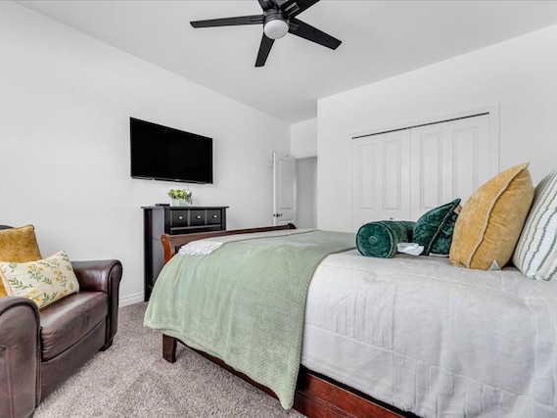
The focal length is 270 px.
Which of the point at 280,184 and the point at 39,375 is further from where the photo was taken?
the point at 280,184

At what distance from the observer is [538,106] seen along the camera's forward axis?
2778mm

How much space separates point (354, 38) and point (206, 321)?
294 centimetres

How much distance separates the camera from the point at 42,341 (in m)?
1.27

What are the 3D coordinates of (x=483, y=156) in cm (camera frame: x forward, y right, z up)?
(309, 224, 58)

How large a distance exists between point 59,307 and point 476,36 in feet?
13.7

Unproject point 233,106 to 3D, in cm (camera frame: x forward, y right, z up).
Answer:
(420, -71, 159)

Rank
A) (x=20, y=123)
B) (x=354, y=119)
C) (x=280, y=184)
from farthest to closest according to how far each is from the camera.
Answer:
(x=280, y=184) → (x=354, y=119) → (x=20, y=123)

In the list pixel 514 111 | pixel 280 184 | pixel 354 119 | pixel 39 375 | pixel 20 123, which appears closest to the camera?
pixel 39 375

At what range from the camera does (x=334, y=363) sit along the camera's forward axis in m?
1.07

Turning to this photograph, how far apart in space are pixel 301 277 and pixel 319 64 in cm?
291

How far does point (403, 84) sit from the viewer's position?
11.7 feet

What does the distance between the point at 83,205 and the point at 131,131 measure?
906mm

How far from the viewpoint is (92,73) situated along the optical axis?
261cm

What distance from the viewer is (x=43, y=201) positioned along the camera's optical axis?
2.28m

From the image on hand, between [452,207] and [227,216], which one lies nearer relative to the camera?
[452,207]

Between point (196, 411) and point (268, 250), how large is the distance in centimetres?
86

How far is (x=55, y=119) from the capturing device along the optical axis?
235 centimetres

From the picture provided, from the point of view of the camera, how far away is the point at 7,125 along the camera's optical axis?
6.85 feet

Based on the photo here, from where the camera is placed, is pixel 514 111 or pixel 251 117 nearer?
pixel 514 111

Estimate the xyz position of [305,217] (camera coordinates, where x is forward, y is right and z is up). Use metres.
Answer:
(6.24, 0.61, -0.20)

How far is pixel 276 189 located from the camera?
15.3 ft

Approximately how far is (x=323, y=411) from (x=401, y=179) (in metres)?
3.11
